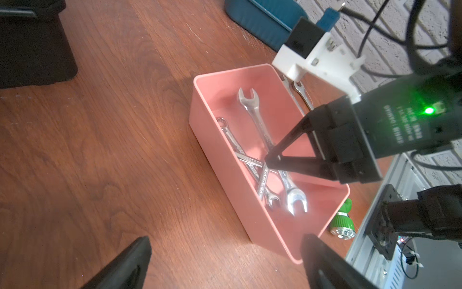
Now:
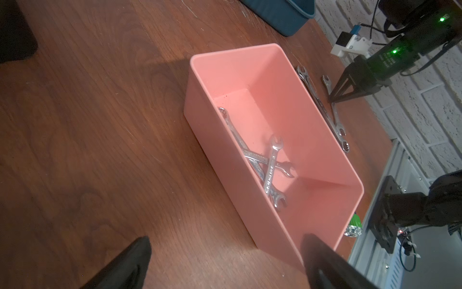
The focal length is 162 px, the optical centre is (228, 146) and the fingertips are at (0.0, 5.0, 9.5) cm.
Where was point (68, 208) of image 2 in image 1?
[94, 196]
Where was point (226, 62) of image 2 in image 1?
[224, 80]
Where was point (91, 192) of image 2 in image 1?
[112, 184]
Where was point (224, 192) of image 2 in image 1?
[222, 190]
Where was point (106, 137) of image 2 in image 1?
[125, 141]
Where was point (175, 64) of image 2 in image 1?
[183, 82]
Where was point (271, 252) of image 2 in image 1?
[264, 247]
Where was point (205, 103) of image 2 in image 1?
[205, 114]
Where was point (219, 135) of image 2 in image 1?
[217, 142]
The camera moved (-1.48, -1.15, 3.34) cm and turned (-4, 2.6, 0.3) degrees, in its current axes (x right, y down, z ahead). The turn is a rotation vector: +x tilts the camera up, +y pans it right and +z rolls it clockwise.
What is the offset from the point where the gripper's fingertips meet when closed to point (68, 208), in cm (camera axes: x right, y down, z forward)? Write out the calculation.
Same point in image 1: (94, 196)
Lens distortion: small
Corrected for the turn = (94, 196) rotated by (4, -2.6, -0.3) degrees = (84, 186)
Disparity in y = 186 − 208 = -22 px
Pixels from centre = 186 − 146 = 40 px
Depth = (focal length × move down − pixels from centre × move ahead) / disparity = (162 × (-1.15) − 40 × 3.34) / (-22) = (-186.3 − 133.6) / (-22) = -319.9 / (-22) = 14.5 cm
Right of the camera ≈ -14.4 cm
Down from the camera ≈ 5.2 cm
From the fingertips = (right, down, depth) − fingertips = (-14.4, 5.2, 14.5) − (0.0, 5.0, 9.5) = (-14.4, 0.2, 5.0) cm
Is that point where the fingertips would close? no
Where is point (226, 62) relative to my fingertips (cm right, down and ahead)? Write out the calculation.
Same point in image 1: (224, 80)
Lens distortion: small
Corrected for the turn = (224, 80) rotated by (4, -2.6, -0.3) degrees = (216, 66)
Disparity in x = 216 − 226 = -10 px
Pixels from centre = 216 − 228 = -12 px
Depth = (focal length × move right − pixels from centre × move ahead) / disparity = (162 × (-1.48) − (-12) × 3.34) / (-10) = (-239.76 − (-40.08)) / (-10) = -199.68 / (-10) = 20.0 cm
Right of the camera ≈ -0.2 cm
Down from the camera ≈ -9.6 cm
From the fingertips = (right, down, depth) − fingertips = (-0.2, -9.6, 20.0) − (0.0, 5.0, 9.5) = (-0.2, -14.6, 10.5) cm
Is that point where the fingertips would close? no
